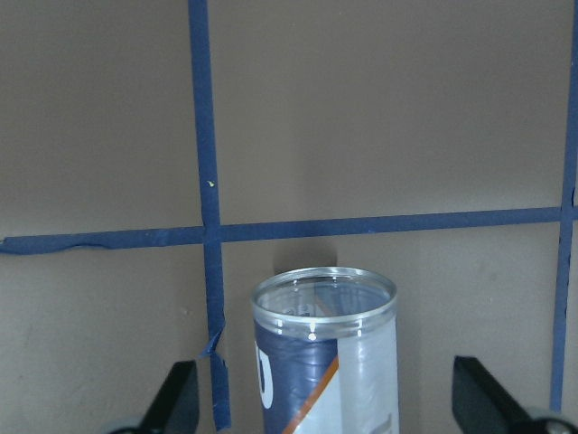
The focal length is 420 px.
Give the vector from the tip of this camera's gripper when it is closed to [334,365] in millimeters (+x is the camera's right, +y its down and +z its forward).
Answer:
(7, 8, 29)

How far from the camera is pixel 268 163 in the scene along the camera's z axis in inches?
9.24

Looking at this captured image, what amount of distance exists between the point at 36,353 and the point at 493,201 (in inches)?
11.11

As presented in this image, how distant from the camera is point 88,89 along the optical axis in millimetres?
212

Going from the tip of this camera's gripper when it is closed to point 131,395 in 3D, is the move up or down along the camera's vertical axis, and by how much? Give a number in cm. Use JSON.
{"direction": "down", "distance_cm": 4.4}

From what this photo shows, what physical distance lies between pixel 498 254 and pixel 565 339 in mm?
87

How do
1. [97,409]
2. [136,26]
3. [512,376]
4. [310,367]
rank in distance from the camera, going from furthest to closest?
[512,376] → [97,409] → [136,26] → [310,367]

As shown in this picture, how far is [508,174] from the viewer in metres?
0.27

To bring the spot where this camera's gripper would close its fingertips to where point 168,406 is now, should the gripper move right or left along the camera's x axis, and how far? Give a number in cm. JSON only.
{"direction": "left", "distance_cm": 4.6}

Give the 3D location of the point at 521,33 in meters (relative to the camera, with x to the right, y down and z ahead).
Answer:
(0.139, -0.110, 0.254)

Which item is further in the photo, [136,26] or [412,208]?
[412,208]

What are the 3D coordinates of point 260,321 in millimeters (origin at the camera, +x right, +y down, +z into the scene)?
(-16, 51, 199)

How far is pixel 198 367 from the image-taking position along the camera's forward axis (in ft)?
0.80

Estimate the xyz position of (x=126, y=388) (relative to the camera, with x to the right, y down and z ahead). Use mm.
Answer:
(-95, 99, 237)

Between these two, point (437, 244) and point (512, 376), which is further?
point (512, 376)

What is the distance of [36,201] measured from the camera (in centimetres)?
21.5

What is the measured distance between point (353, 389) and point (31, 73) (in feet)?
0.72

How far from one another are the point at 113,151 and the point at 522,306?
27.3 centimetres

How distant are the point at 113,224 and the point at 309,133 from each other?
11.8cm

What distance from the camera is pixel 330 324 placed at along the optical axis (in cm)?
18.7

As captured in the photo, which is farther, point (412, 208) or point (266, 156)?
point (412, 208)

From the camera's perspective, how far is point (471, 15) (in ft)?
0.81

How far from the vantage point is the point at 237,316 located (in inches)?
9.58

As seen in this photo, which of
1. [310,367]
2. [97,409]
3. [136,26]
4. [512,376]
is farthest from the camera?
[512,376]

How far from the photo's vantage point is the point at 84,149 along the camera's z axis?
215 millimetres

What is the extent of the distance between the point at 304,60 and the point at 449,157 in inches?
4.15

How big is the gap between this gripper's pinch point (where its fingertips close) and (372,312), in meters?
0.05
